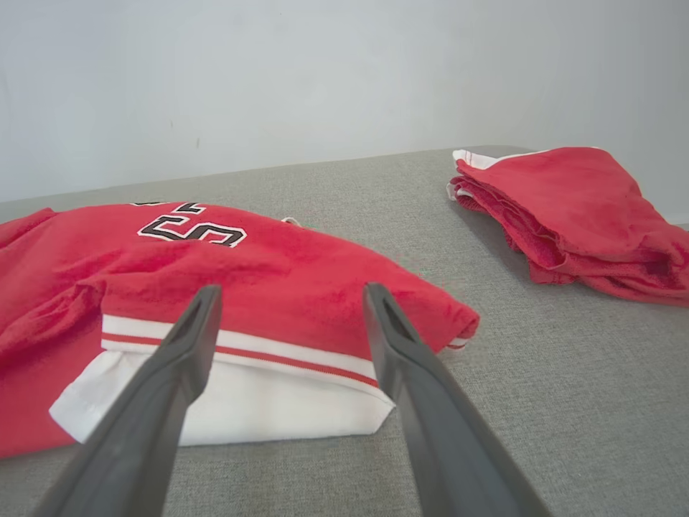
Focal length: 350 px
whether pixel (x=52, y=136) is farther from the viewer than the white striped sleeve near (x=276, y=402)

yep

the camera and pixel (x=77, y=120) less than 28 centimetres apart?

nope

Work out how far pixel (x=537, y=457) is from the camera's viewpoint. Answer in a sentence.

The camera is 16.7 centimetres from pixel (x=537, y=457).

